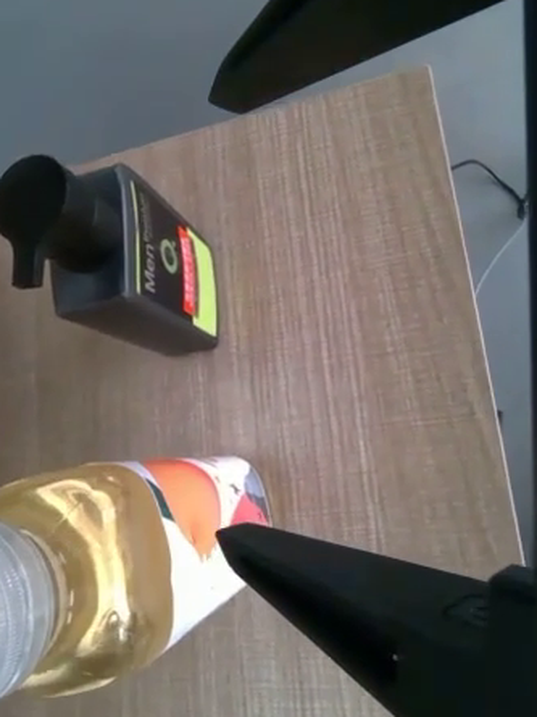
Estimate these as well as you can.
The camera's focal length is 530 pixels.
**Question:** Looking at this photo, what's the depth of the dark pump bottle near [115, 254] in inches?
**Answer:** About 8.1 inches.

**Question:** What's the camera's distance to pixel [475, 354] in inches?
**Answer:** About 10.3 inches.

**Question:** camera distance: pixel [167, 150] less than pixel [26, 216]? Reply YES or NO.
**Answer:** NO.

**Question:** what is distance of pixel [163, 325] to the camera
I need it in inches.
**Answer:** About 9.5 inches.

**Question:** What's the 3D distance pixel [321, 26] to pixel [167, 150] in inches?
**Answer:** About 10.2 inches.

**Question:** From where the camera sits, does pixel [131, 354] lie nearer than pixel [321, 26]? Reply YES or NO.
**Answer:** NO.

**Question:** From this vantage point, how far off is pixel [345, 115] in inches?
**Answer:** About 11.9 inches.

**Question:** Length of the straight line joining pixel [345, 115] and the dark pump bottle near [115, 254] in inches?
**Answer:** About 6.9 inches.

